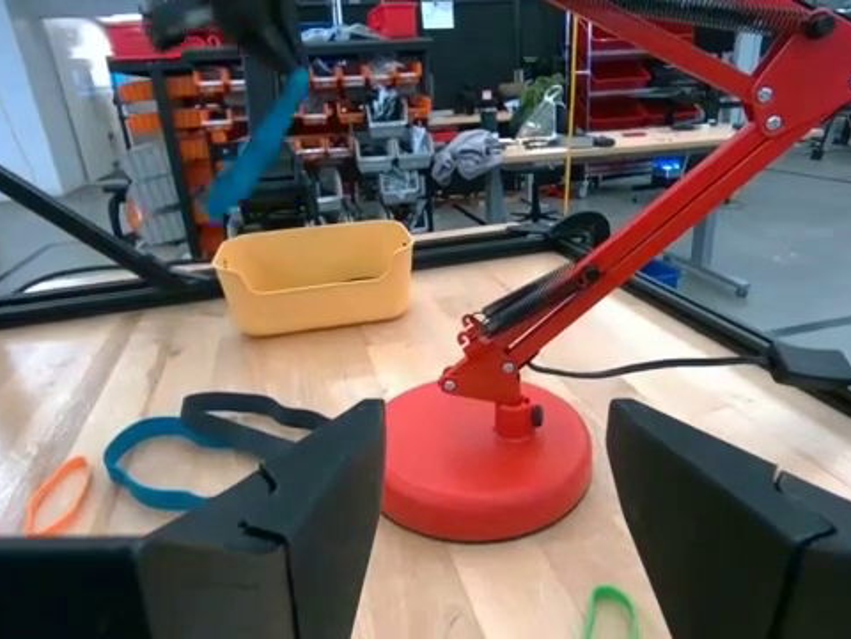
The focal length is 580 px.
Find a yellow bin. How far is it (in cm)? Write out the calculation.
Position in the image: (291, 295)
Endpoints: (221, 289), (410, 266)
Size in the image = √((410 - 221)² + (289 - 266)²) = 190 px
True size ≈ 18.6 cm
Depth = focal length × true size / size in the image = 580 × 18.6 / 190 = 56.8 cm
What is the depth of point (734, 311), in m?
2.563
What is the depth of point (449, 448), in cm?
35.0
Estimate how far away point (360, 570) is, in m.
0.088
